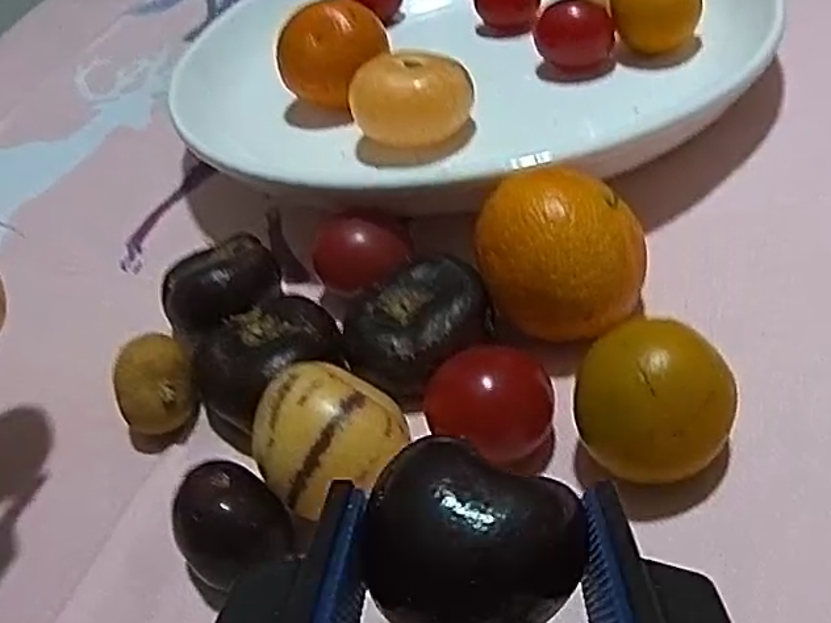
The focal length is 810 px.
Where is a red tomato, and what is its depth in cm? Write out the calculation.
Pixel: (488, 398)
Endpoints: (436, 371), (550, 428)
Size in pixels = sqrt((550 - 436)^2 + (428 - 371)^2) = 127 px
Actual size: about 3.0 cm
Depth = focal length * actual size / size in pixels = 810 * 3.0 / 127 = 19.1 cm
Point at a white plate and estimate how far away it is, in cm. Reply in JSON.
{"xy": [233, 107], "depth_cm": 33.5}
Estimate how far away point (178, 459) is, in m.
0.22
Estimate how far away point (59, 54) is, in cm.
47.8
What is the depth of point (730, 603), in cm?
16.0
